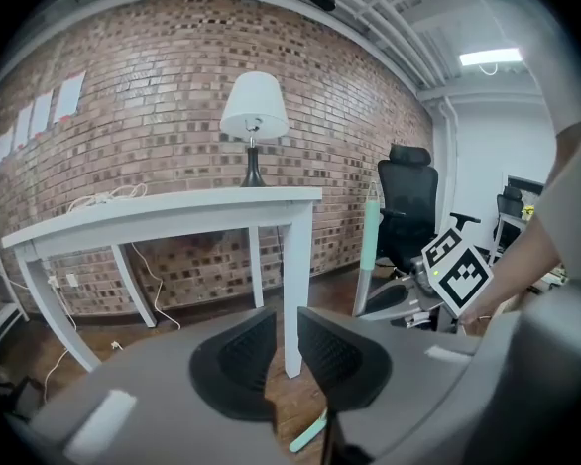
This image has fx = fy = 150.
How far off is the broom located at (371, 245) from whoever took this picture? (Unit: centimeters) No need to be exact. Roughly 18 cm.
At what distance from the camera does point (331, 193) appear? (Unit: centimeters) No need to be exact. Roughly 108 cm.
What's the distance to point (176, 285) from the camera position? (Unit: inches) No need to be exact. Roughly 29 in.
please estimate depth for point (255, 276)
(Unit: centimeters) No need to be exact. Roughly 86 cm.
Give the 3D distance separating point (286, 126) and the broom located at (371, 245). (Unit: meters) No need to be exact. Roughly 0.44 m.
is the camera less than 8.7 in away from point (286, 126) No.
